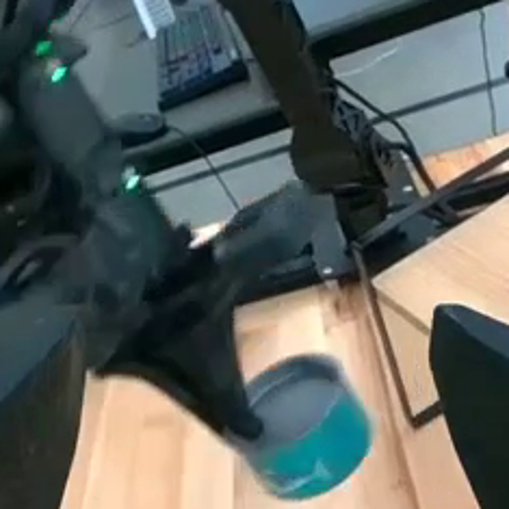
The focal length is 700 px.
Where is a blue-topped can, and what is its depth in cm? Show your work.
Position in the image: (306, 453)
Edges: (268, 371), (332, 486)
Span in the image = √((332 − 268)² + (486 − 371)²) = 132 px
Actual span ≈ 6.5 cm
Depth = focal length × actual span ÷ span in the image = 700 × 6.5 ÷ 132 = 34.5 cm
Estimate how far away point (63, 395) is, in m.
0.091
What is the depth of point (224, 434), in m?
0.343
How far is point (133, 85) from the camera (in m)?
1.253
